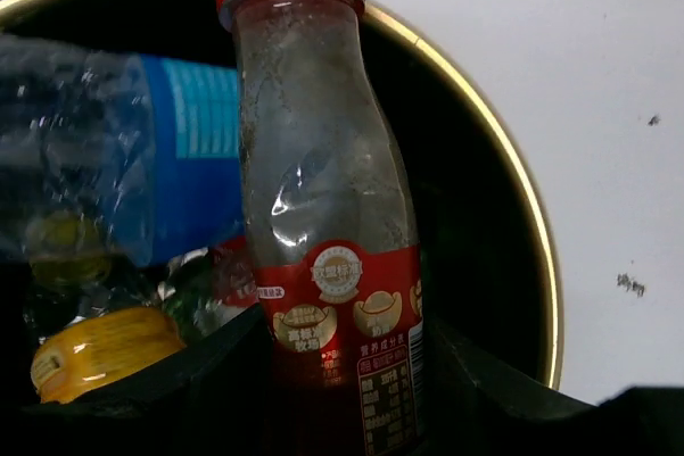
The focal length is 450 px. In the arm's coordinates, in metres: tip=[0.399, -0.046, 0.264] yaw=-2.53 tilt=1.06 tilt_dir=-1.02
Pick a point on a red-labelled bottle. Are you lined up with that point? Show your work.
Red-labelled bottle: at (331, 217)
Where the gripper would land if lowered straight down: (346, 316)
Gap right in the image ~ -0.006 m
Gap up in the image ~ 0.018 m
Image right, in the arm's axes = (cos(yaw), sin(yaw)) = (cos(-2.53), sin(-2.53)) = (-0.819, -0.574)
Image up, in the arm's axes = (-sin(yaw), cos(yaw)) = (0.574, -0.819)
Move = gap right * image right + gap up * image up = -0.006 * (-0.819, -0.574) + 0.018 * (0.574, -0.819) = (0.015, -0.011) m
Goal = tip + move = (0.399, -0.046) + (0.015, -0.011) = (0.414, -0.057) m
Distance to move = sqrt(0.015**2 + (-0.011)**2) = 0.019 m
Lined up (within 0.02 m)? 0.019 < 0.02, so yes
